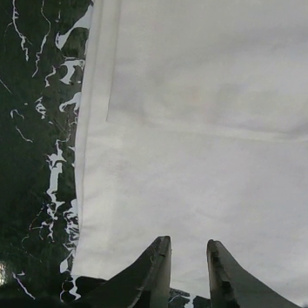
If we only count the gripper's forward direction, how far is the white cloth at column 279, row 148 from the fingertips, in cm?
8.9 cm
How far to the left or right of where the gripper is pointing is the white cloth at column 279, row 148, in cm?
right by 5.7 cm
